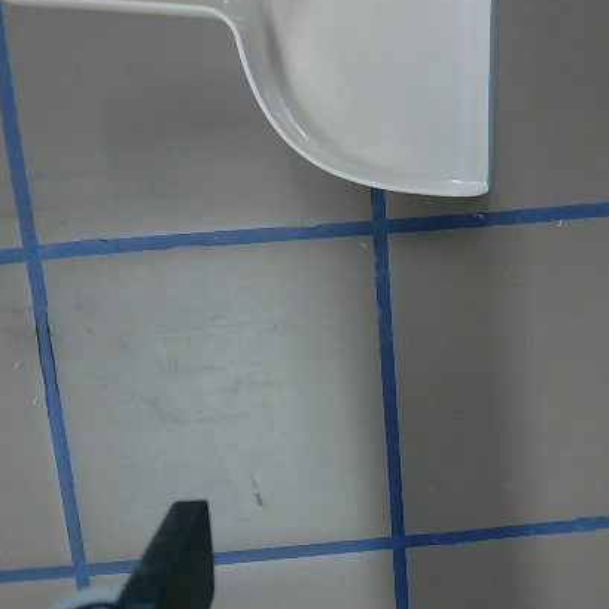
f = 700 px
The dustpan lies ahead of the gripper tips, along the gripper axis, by 336 mm.
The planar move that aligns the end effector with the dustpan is 20 mm to the left and 146 mm up.
